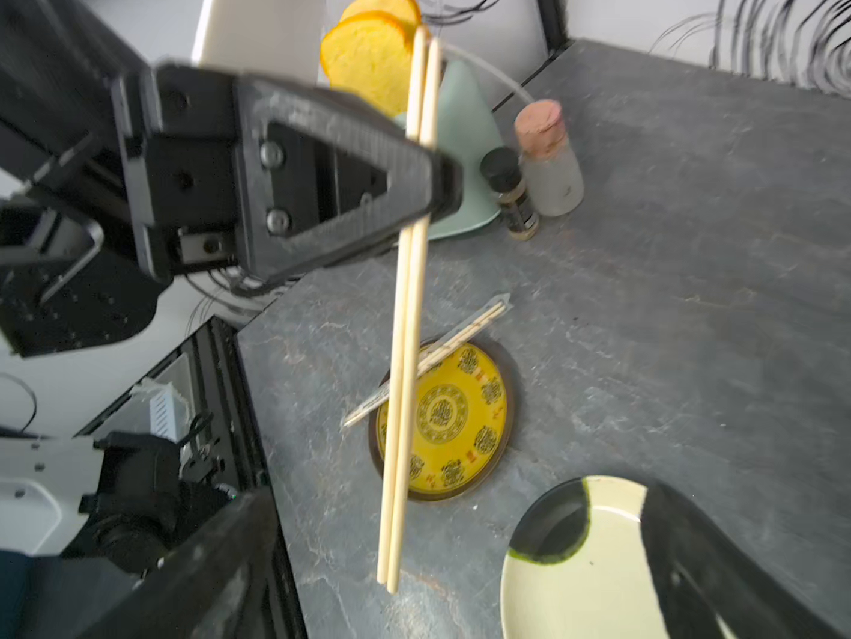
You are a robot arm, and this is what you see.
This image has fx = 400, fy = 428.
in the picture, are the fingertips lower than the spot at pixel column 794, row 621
no
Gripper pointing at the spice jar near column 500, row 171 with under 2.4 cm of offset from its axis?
no
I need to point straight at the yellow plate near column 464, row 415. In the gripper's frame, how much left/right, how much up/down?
0.7 cm to the right, then 19.6 cm down
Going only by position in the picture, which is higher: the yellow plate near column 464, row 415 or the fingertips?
the yellow plate near column 464, row 415
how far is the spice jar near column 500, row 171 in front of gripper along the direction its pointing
~34.2 cm
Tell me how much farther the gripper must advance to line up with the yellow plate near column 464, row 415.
~22.8 cm
